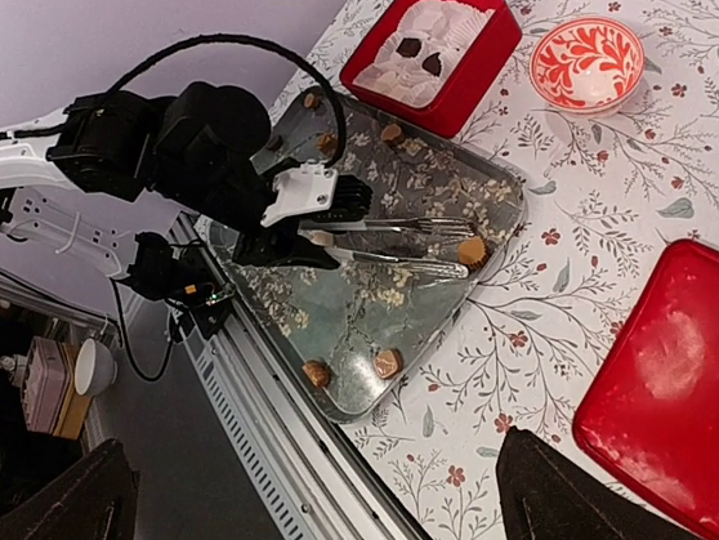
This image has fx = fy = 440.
**Question:** To back off from the red lid, should the gripper head left or right in the camera's view?
**Answer:** left

**Question:** Pushing the red lid from its right side in the image, would it travel toward the middle or the edge of the photo?
**Answer:** the middle

